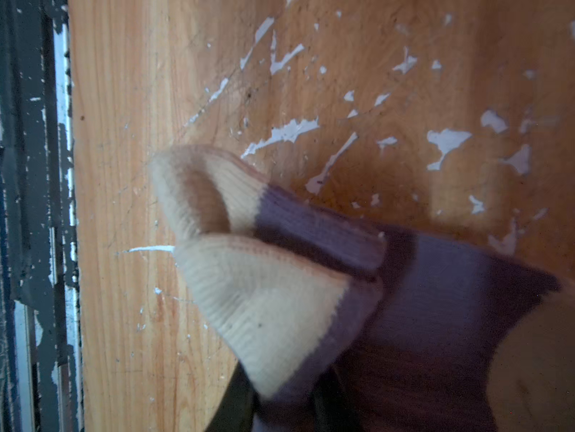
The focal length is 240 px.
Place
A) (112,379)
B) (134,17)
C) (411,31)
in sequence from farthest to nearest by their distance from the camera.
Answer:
(112,379)
(134,17)
(411,31)

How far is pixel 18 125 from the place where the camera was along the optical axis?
14.5 centimetres

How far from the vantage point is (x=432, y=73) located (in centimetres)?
8.8

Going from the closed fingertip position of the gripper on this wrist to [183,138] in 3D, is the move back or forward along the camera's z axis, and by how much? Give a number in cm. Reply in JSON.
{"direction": "forward", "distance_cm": 2.0}

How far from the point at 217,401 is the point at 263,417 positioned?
0.246ft

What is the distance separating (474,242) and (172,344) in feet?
0.48

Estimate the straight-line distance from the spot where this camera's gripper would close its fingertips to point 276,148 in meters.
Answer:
0.08

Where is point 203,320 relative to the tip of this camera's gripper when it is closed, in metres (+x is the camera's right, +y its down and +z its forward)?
(-0.040, 0.002, 0.028)

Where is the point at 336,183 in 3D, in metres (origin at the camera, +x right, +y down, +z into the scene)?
(0.020, -0.013, 0.100)

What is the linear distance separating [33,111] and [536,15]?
0.25 metres

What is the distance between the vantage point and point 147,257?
5.06 inches

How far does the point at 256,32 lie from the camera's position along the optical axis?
4.01 inches

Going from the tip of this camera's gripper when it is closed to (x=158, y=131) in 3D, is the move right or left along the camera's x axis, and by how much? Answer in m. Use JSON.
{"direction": "left", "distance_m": 0.062}

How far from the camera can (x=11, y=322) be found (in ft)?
0.54

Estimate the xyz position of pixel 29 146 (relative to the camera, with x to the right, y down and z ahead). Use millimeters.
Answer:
(-162, -41, 146)

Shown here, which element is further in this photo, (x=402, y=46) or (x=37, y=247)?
(x=37, y=247)

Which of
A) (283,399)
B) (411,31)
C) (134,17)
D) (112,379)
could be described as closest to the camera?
(283,399)

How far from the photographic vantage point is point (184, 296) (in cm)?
12.5

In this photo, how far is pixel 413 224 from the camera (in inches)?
3.72

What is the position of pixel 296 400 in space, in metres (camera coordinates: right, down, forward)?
(0.002, 0.047, 0.067)

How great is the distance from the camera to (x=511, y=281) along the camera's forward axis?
0.268 feet

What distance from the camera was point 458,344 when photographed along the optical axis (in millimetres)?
88

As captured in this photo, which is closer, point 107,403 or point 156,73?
point 156,73

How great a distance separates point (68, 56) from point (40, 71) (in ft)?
0.08

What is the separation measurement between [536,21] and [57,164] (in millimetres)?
233

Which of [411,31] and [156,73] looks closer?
[411,31]

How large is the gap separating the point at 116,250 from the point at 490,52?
0.613ft
